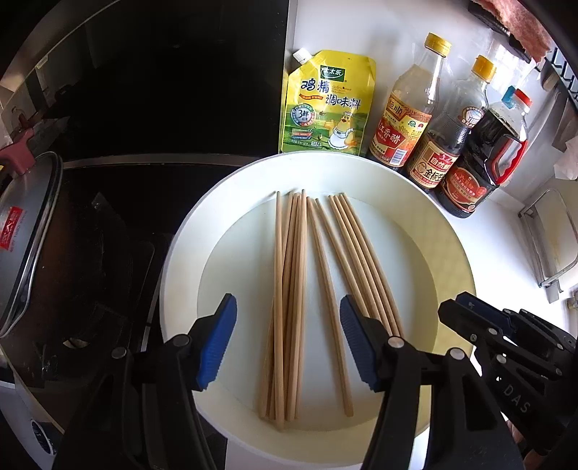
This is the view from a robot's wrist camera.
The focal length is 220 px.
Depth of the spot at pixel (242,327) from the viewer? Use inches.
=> 7.4in
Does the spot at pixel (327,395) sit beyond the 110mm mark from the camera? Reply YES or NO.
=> YES
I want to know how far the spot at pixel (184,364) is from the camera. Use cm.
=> 6.4cm
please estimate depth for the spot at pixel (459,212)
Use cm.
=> 30.0cm
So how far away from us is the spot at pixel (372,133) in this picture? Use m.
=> 0.303m
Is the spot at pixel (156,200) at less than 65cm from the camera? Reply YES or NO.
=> YES
